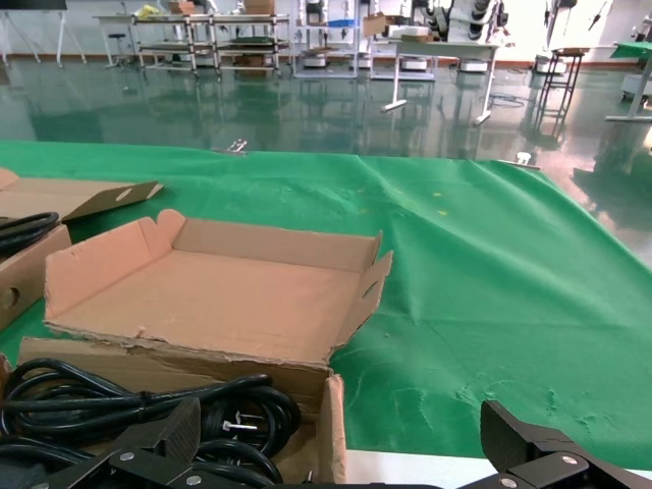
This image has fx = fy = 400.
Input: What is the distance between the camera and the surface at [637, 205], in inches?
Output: around 79.0 in
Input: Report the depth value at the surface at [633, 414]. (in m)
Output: around 0.268 m
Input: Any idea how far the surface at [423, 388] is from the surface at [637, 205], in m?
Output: around 2.299 m
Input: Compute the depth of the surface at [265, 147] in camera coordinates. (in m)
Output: around 2.684 m
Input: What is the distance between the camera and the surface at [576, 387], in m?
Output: around 0.289 m
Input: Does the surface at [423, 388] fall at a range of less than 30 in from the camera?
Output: yes
